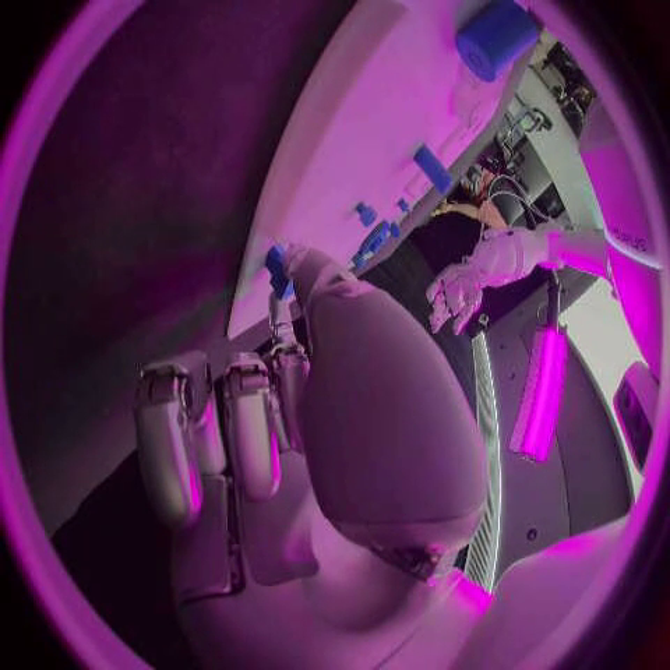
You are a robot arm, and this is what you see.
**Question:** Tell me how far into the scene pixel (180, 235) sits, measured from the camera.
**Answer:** 6.4cm

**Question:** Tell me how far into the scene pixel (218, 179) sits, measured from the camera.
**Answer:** 6.0cm

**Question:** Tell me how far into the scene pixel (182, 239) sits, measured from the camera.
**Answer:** 6.6cm

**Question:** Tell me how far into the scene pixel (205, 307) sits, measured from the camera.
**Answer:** 11.8cm

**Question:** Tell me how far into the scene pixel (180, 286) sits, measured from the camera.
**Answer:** 8.5cm

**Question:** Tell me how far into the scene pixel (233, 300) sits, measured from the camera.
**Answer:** 13.9cm

